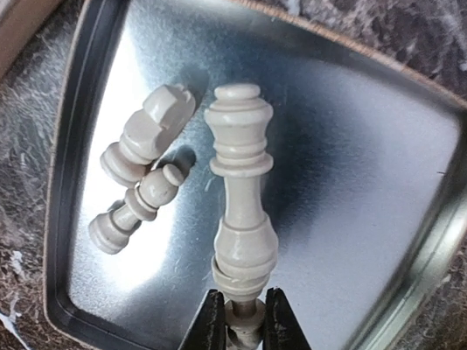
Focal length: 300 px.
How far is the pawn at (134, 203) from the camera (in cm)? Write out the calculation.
Actual size ~ 1.3 cm
Opposite edges: (125, 194), (150, 221)
Size in pixels = sqrt((150 - 125)**2 + (221 - 194)**2) = 37 px
Distance = focal length * actual size / size in pixels = 300 * 1.3 / 37 = 10.5 cm
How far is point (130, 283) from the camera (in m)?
0.123
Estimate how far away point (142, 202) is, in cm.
9.9
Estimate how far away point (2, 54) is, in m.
0.090
